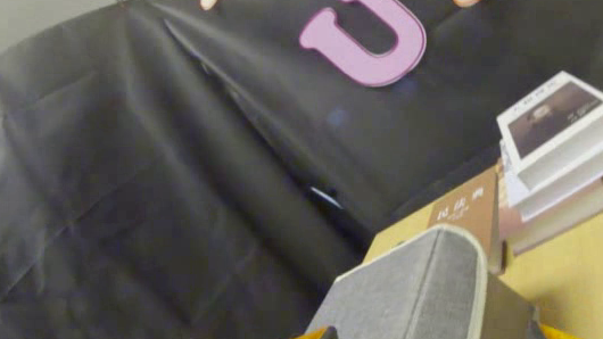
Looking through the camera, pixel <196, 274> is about 91.5 cm away.
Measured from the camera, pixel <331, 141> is 120.3 cm away.
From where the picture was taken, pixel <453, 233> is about 31.5 cm away.
